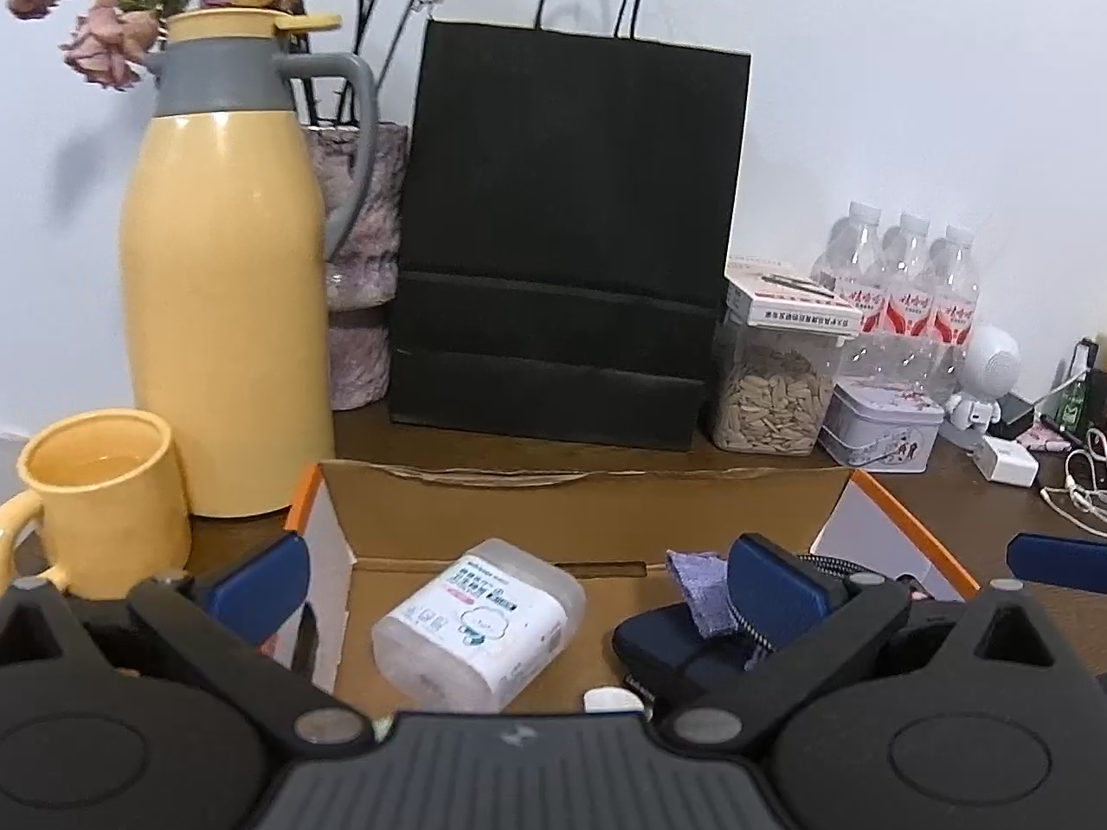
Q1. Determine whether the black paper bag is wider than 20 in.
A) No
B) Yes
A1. A)

